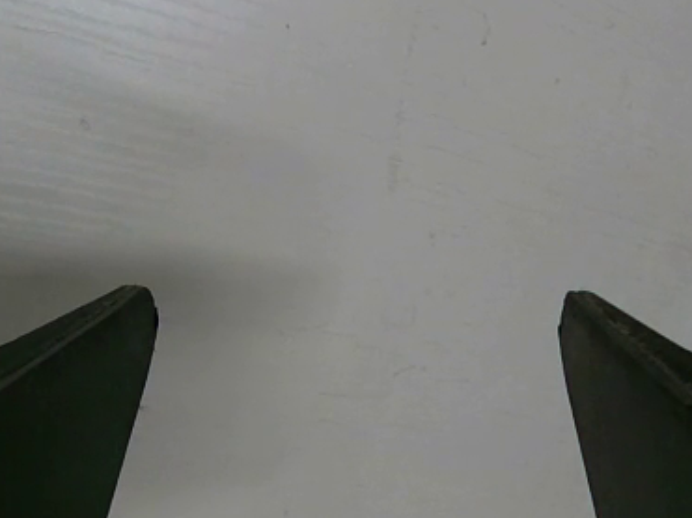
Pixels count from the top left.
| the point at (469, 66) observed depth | 25.7 centimeters. |
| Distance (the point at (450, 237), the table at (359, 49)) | 8.2 centimeters. |
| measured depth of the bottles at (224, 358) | Not in view. |
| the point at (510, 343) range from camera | 31.2 centimeters. |
